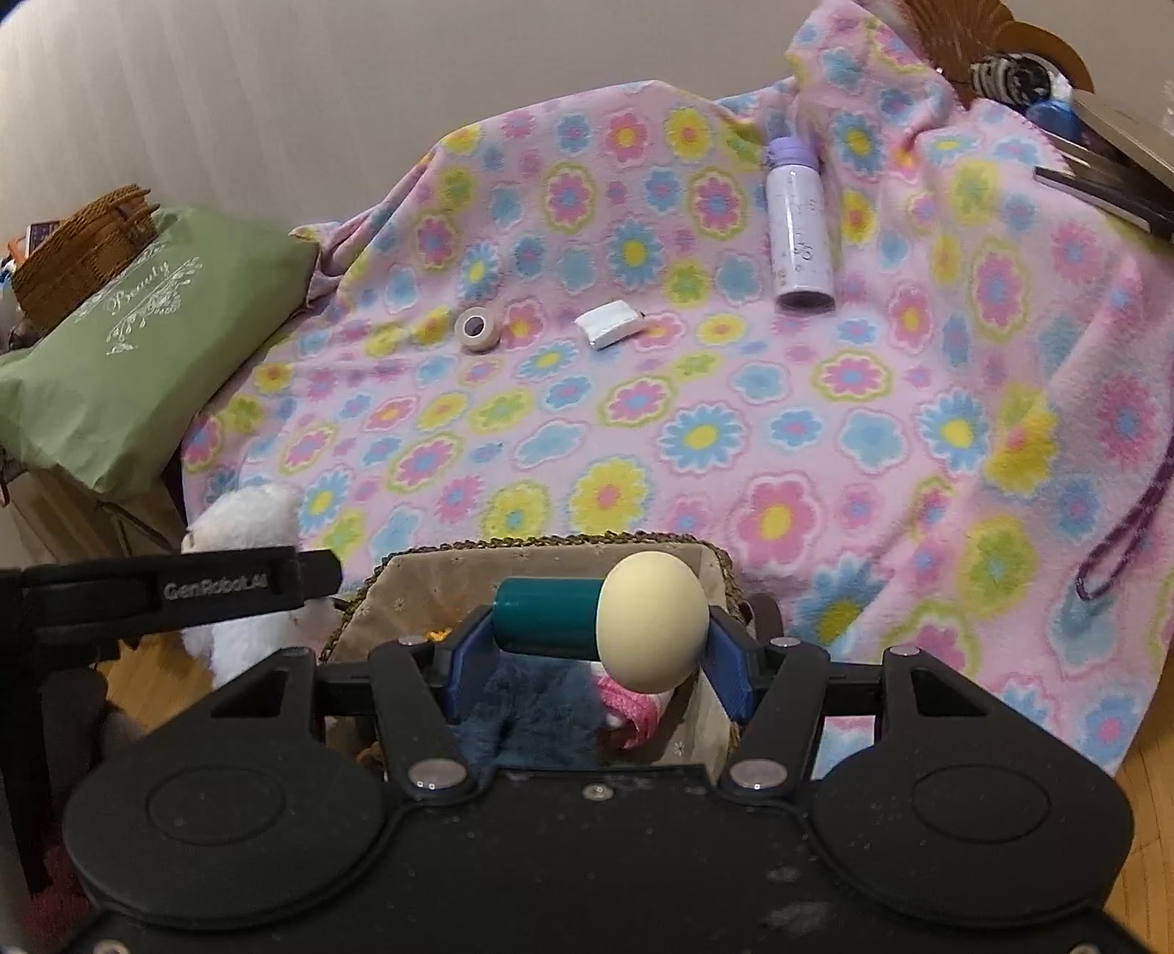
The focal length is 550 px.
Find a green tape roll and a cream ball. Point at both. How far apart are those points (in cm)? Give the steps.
Green tape roll: at (540, 614), depth ≈ 13.0 cm
Cream ball: at (654, 610), depth ≈ 12.0 cm
Difference across the image ≈ 2.7 cm
Depth difference = 13.0 - 12.0 = 1.0 cm
Total distance = sqrt(difference across the image^2 + depth difference^2) = sqrt(2.7^2 + 1.0^2) = 2.9 cm
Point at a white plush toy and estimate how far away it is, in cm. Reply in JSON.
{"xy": [246, 518], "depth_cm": 19.1}
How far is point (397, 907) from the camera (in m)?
0.036
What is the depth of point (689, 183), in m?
0.527
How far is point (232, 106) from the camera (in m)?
0.541
